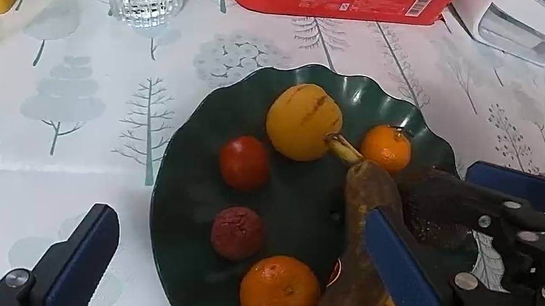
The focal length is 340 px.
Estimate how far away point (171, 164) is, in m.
0.211
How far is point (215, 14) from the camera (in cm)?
33.3
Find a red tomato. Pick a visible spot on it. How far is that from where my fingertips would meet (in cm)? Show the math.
Where the fingertips would meet: pixel (237, 206), depth ≈ 13.1 cm
Red tomato: pixel (244, 164), depth ≈ 21.3 cm
Ahead = object depth - fingertip depth = 21.3 - 13.1 = 8.2 cm
Right of the fingertips ≈ 0.4 cm
Down from the fingertips ≈ -0.6 cm
Total distance = √(ahead² + right² + down²) = √(8.2² + 0.4² + (-0.6)²) = 8.2 cm
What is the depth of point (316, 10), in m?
0.342
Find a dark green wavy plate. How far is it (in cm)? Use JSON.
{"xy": [185, 186], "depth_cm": 21.1}
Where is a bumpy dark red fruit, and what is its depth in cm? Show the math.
Location: (238, 232)
Edges: (210, 233), (263, 233)
Span in the image = 263 - 210 = 53 px
Actual span ≈ 3.1 cm
Distance from the camera = focal length · actual span / span in the image = 340 · 3.1 / 53 = 19.9 cm
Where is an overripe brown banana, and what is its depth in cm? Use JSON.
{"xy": [351, 296], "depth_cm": 14.7}
